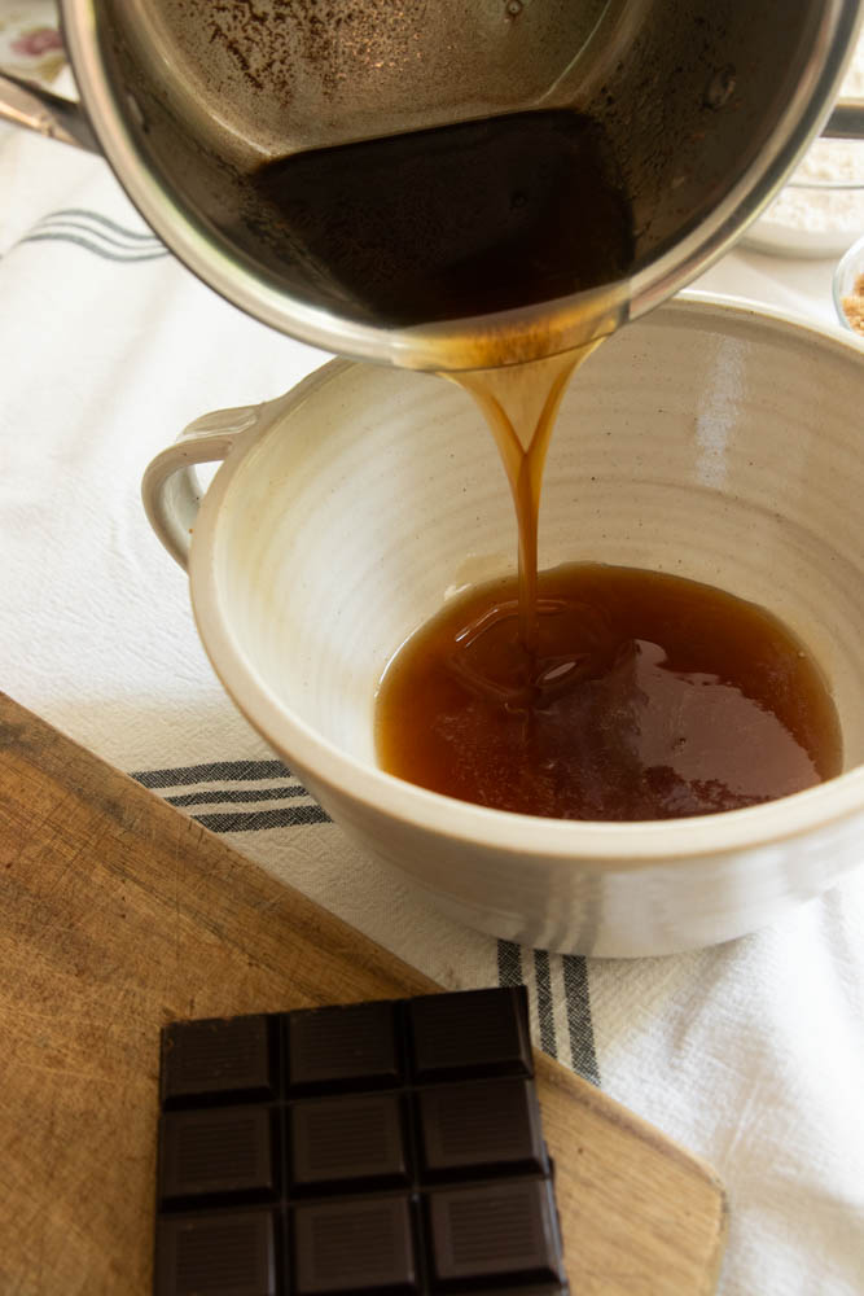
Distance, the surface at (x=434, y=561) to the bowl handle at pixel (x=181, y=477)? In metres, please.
About 0.112m.
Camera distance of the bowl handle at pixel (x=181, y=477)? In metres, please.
About 0.625m.
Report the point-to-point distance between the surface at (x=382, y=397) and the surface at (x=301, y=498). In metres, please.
About 0.047m.
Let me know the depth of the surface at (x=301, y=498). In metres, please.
About 0.620m.
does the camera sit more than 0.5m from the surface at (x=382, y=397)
Yes.
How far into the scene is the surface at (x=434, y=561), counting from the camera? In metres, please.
About 0.696m.
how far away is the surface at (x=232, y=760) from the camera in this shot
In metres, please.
About 0.662m.
